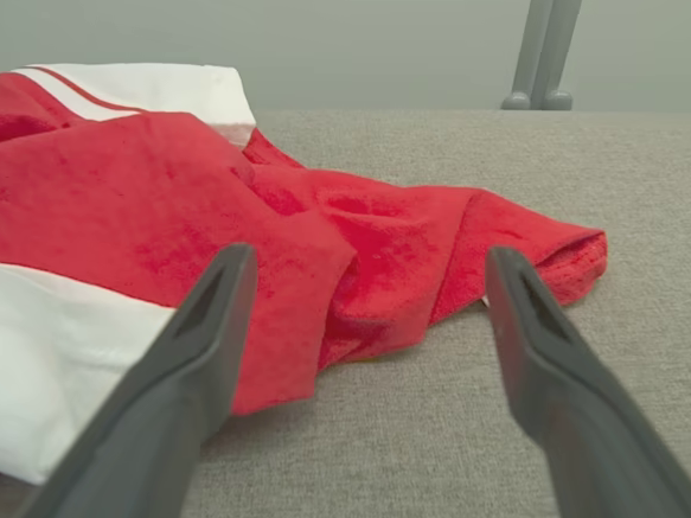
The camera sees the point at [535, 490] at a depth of 19.2 centimeters.
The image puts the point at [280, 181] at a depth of 25.1 centimeters.
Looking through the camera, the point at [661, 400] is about 21.8 centimeters away.
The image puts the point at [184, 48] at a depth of 63.2 centimeters.
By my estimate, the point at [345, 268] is 20.2 centimeters from the camera.
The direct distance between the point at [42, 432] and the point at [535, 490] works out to 15.0 centimeters.
